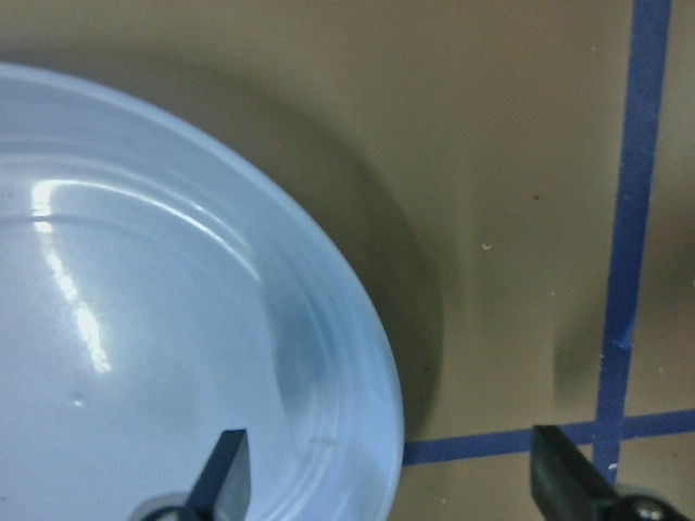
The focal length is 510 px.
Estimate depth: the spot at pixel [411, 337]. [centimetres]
16.0 centimetres.
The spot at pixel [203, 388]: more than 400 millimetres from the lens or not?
Nope.
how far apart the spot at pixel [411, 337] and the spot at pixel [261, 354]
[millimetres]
47 millimetres.
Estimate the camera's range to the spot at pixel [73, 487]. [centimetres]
17.2 centimetres.
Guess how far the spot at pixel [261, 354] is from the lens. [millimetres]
156 millimetres.
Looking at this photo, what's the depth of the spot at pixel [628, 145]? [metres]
0.141 metres.
